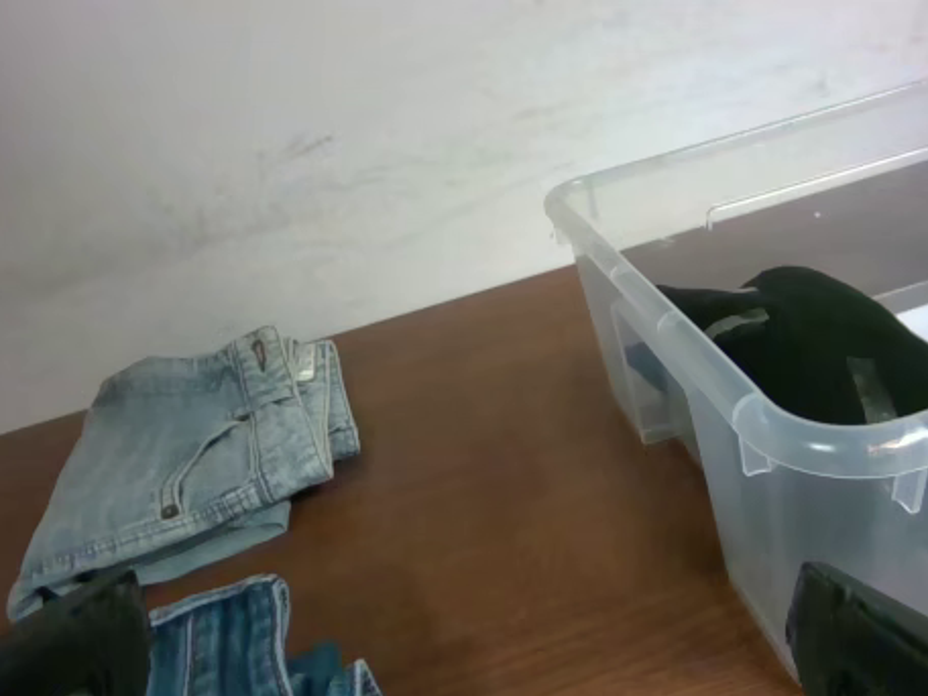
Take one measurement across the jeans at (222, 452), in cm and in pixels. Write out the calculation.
Actual size ~ 19.6 cm
Edges: (51, 498), (350, 418)
Size in pixels = sqrt((350 - 51)**2 + (498 - 418)**2) = 310 px
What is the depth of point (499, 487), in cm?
38.6
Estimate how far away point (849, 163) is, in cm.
39.9
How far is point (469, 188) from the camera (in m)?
0.591
